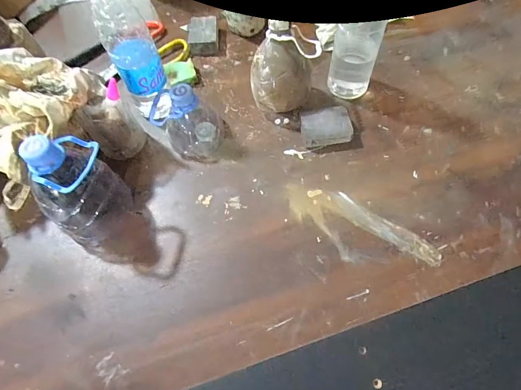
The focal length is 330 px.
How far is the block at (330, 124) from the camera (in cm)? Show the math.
Opposite edges: (300, 132), (351, 122)
Actual size ~ 7.5 cm
Size in the image = sqrt((351 - 300)**2 + (132 - 122)**2) = 52 px
Distance = focal length * actual size / size in the image = 330 * 7.5 / 52 = 47.6 cm
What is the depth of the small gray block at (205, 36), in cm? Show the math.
Opposite edges: (203, 16), (203, 56)
Actual size ~ 6.9 cm
Size in the image = 56 - 16 = 40 px
Distance = focal length * actual size / size in the image = 330 * 6.9 / 40 = 56.9 cm
